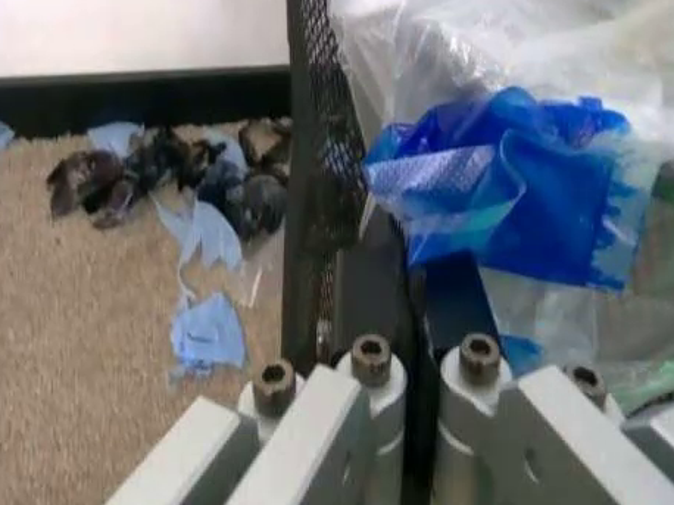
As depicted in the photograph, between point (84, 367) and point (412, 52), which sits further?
point (84, 367)

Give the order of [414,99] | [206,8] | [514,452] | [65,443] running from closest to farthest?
[514,452], [414,99], [65,443], [206,8]

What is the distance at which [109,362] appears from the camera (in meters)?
0.357

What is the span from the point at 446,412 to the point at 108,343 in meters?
0.340

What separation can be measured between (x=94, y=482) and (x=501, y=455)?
1.010ft

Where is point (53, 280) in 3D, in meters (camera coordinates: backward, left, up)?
(-0.386, 0.226, -0.017)

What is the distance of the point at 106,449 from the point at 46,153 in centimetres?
24.9

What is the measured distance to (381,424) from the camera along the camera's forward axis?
86 mm

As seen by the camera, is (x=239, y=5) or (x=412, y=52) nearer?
(x=412, y=52)

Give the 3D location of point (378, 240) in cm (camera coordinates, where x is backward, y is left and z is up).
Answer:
(-11.7, -1.0, 0.2)

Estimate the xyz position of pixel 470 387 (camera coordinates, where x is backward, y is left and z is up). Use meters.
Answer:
(-0.083, -0.023, -0.018)

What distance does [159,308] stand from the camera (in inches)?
15.28

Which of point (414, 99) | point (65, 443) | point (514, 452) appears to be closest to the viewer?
point (514, 452)

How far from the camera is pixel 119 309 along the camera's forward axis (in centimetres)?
38.2

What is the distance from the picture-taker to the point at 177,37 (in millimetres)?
466

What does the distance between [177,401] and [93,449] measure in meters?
0.056

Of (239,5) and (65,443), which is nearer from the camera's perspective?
(65,443)

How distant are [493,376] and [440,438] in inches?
0.54

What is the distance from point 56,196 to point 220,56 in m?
0.183

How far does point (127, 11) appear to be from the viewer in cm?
43.8

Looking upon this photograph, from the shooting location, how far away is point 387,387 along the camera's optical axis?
3.43 inches

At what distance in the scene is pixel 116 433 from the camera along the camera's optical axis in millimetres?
330

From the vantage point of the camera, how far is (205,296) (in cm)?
39.9
